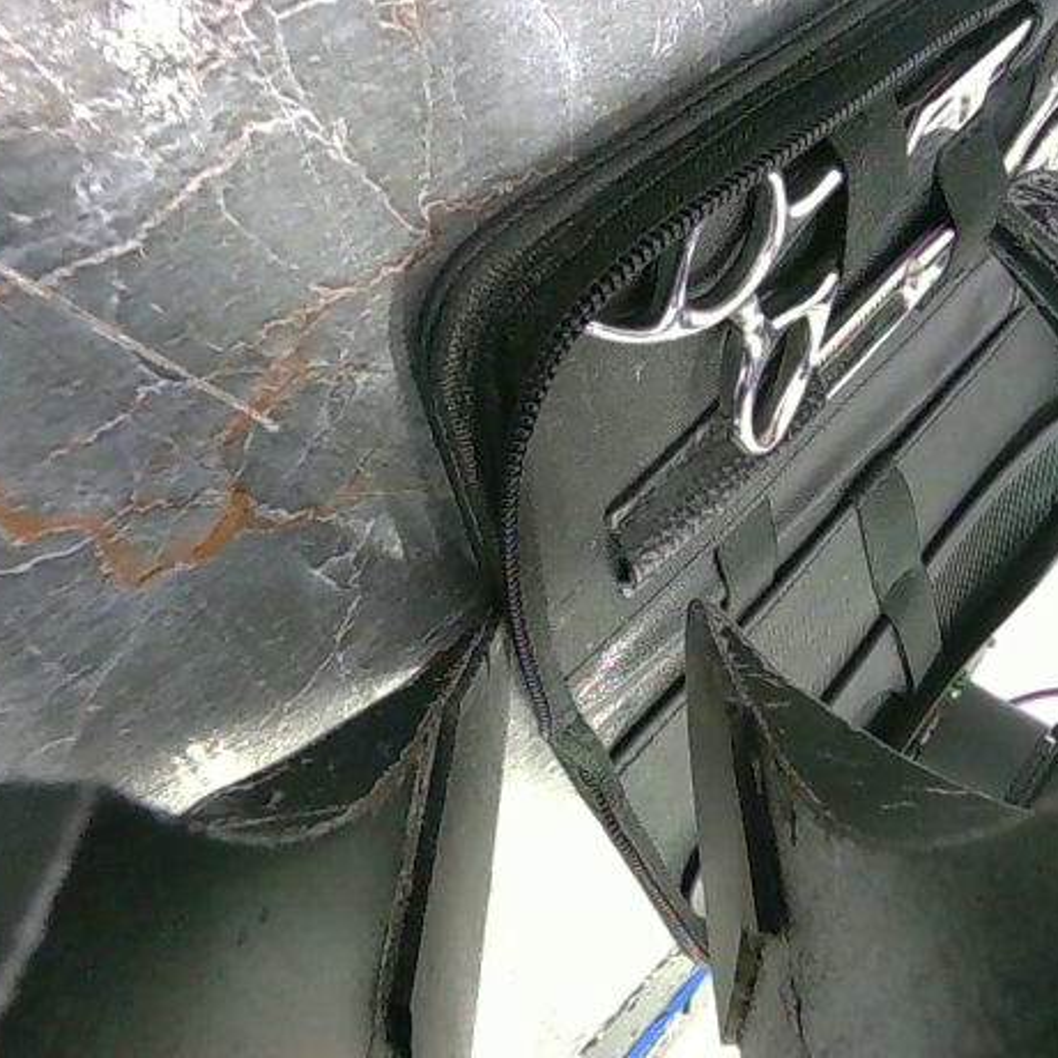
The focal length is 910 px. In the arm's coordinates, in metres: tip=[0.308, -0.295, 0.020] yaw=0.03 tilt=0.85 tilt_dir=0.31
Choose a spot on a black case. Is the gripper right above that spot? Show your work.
Black case: at (872, 546)
Going straight down, the gripper lands at: (567, 603)
Gap right in the picture: about 0.104 m
Gap up in the picture: about -0.049 m (measured in the arm's xy plane; from this camera angle, the point appears above the landing spot)
Picture right, in the arm's axes = (cos(yaw), sin(yaw)) = (cos(0.03), sin(0.03)) = (1.000, 0.030)
Picture up, in the arm's axes = (-sin(yaw), cos(yaw)) = (-0.030, 1.000)
Move = gap right * picture right + gap up * picture up = 0.104 * (1.000, 0.030) + (-0.049) * (-0.030, 1.000) = (0.105, -0.046) m
Goal = tip + move = (0.308, -0.295) + (0.105, -0.046) = (0.413, -0.341) m
Distance to move = sqrt(0.105^2 + (-0.046)^2) = 0.115 m
Lined up (within 0.02 m)? 0.115 >= 0.02, so no
